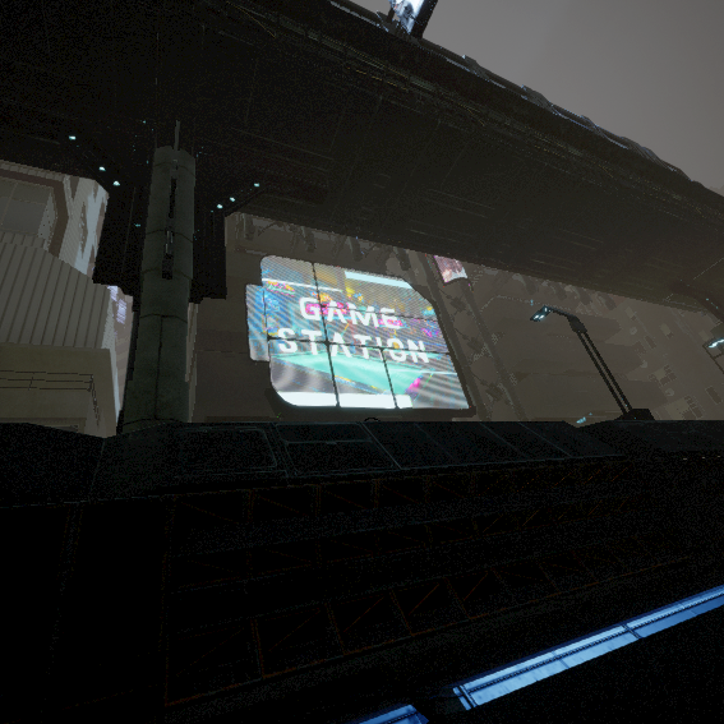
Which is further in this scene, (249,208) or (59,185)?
(59,185)

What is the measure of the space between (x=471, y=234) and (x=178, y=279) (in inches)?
442

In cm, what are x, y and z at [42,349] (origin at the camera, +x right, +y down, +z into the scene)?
(-1283, -51, 1666)

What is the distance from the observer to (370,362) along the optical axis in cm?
1765

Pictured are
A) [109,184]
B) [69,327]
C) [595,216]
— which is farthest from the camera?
[69,327]

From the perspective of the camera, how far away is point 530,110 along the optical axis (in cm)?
1213

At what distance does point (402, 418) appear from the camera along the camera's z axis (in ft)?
61.5

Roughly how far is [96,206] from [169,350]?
114 ft

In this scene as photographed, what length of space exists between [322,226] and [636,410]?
10.9 m

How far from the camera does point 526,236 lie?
610 inches

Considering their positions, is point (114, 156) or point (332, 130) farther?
point (332, 130)

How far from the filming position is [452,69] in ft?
35.4

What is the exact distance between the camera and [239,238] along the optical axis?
20053 millimetres

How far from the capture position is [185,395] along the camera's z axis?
574cm

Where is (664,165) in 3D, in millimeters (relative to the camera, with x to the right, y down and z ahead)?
(13081, -8494, 17418)

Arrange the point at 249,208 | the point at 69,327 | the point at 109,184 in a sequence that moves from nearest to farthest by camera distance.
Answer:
the point at 109,184
the point at 249,208
the point at 69,327

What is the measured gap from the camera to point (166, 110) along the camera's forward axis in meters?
9.65

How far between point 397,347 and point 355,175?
8.57m

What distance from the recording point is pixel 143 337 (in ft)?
19.6

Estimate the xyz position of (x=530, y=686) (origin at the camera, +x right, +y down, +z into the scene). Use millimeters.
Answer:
(977, 1879, 2353)

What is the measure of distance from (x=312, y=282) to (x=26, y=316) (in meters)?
12.2

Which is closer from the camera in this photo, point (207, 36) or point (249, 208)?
point (207, 36)

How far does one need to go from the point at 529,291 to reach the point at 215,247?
21.3 metres
